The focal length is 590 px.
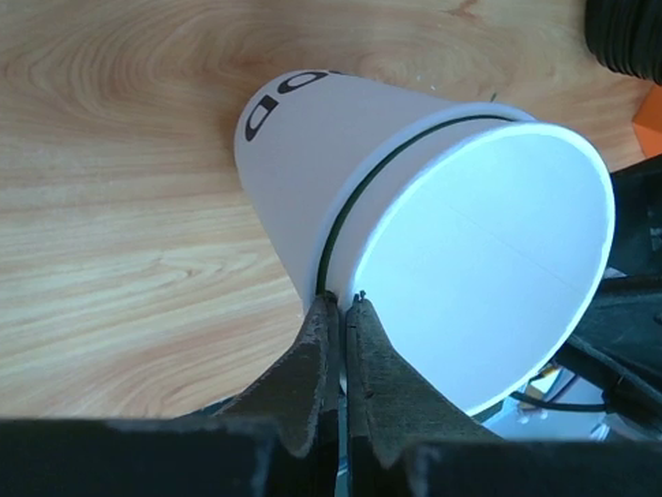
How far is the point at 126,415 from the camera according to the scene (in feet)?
0.893

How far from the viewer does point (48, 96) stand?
0.638ft

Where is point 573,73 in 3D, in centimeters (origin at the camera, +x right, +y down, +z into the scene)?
(17.1, -12.4, 40.6)

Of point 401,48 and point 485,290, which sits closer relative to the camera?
point 485,290

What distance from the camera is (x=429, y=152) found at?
5.23 inches

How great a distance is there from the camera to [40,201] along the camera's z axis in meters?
0.207

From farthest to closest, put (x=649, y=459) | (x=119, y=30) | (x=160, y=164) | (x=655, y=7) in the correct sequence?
(x=655, y=7) → (x=160, y=164) → (x=119, y=30) → (x=649, y=459)

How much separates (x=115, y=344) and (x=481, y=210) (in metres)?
0.163

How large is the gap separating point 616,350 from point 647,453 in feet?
0.565

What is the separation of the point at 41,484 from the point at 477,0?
0.327 metres

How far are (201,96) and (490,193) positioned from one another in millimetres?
118

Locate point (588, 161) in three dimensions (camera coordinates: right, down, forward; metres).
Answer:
(0.067, -0.022, 0.150)

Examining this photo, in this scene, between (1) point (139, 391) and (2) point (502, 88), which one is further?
(2) point (502, 88)

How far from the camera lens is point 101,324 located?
0.244 m

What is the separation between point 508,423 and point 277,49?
19.24 inches

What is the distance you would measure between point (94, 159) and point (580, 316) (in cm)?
17.2

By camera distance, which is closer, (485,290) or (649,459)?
(649,459)

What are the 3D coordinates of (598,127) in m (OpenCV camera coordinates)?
(0.216, -0.098, 0.466)

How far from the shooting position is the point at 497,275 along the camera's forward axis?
0.187 metres

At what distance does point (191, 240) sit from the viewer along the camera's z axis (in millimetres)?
256

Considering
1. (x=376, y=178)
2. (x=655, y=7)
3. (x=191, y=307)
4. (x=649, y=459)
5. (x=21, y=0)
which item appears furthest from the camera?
(x=655, y=7)

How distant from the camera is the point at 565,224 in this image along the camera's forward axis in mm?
169

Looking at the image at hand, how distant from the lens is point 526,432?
0.642m
